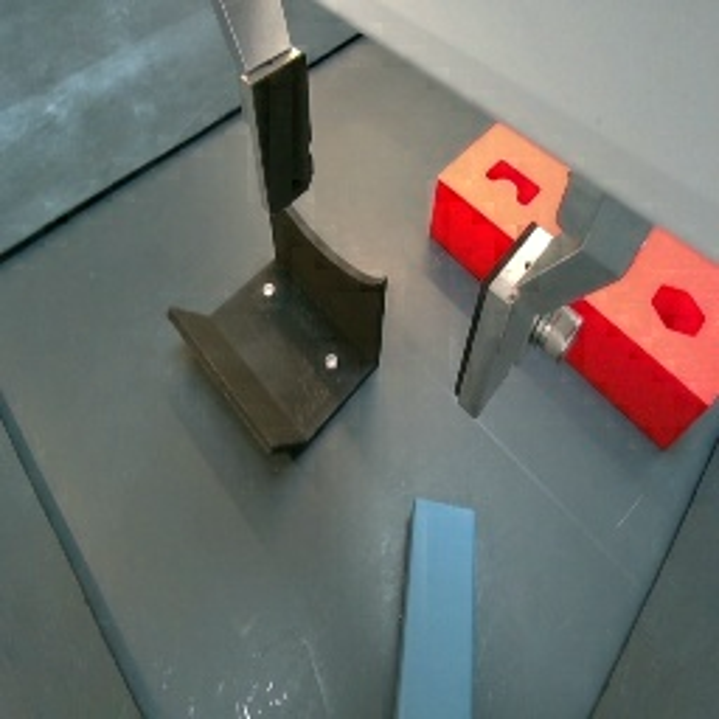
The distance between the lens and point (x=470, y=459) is 12.3 inches.
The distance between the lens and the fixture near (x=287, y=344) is 13.6 inches.
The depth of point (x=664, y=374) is 11.4 inches.
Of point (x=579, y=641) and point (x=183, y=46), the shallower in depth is point (x=579, y=641).
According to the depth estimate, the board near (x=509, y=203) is 14.0 inches from the camera.
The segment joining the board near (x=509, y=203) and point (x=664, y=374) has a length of 5.7 inches.
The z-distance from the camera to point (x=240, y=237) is 15.9 inches.
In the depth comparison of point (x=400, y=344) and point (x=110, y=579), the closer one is point (x=110, y=579).
